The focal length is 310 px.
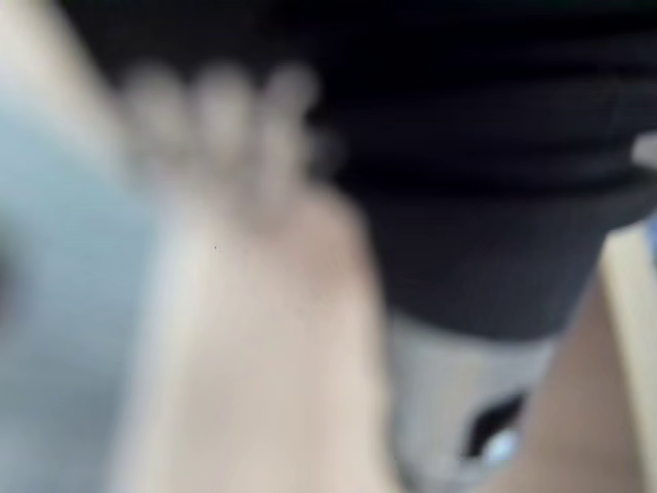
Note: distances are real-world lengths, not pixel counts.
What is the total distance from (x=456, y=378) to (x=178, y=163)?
0.105 meters

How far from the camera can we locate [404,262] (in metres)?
0.073

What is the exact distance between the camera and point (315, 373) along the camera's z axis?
0.176 metres

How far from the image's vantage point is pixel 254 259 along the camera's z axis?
0.375ft

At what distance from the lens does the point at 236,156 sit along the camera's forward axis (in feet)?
0.297

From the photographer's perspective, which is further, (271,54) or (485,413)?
(485,413)

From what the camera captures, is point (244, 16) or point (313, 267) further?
point (313, 267)

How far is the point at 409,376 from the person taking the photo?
3.61 inches

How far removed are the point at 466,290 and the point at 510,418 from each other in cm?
5.2

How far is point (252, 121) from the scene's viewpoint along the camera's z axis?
0.081 m

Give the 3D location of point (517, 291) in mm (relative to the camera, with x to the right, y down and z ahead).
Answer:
(43, 8, 74)

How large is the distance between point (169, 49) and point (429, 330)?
0.095m

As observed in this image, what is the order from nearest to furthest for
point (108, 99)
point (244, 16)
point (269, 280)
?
point (244, 16) < point (108, 99) < point (269, 280)

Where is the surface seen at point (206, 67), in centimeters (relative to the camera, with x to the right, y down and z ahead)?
(-3.2, -4.6, 7.6)

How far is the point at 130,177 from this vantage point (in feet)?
0.366

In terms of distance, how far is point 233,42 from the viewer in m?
0.068

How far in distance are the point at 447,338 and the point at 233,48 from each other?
86 millimetres

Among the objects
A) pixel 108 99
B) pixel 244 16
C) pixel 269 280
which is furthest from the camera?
pixel 269 280

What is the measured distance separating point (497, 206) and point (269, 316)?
0.143 m

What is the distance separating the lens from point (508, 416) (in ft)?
0.309

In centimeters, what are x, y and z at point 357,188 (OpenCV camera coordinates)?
(0.4, -1.5, 6.8)

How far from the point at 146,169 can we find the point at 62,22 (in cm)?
4.1

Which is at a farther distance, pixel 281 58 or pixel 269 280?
pixel 269 280
